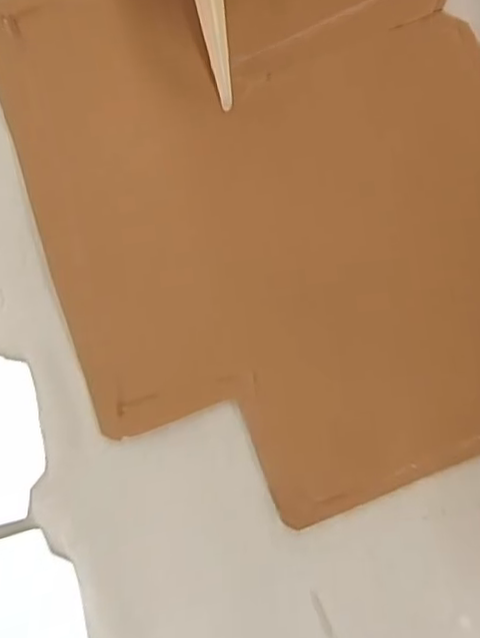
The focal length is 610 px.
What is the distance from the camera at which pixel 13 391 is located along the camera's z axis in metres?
0.254

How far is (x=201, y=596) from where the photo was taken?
10.08 inches

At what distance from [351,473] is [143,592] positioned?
3.45 inches

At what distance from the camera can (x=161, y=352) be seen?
0.248 meters

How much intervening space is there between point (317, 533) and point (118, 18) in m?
0.220

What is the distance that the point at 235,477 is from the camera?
0.253 m

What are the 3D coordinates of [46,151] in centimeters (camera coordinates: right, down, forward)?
(-7.7, -7.0, 24.0)

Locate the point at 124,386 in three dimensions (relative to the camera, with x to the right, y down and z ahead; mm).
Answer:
(-43, 22, 249)

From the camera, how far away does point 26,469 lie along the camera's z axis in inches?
10.04

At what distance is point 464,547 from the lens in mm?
247

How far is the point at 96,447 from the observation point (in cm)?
25.4

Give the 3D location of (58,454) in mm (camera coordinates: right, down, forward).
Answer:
(-68, 46, 255)

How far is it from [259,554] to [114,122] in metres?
0.175

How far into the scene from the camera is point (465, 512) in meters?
0.246

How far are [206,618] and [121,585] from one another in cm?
3.3

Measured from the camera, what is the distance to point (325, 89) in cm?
23.8

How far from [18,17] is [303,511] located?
0.753 ft
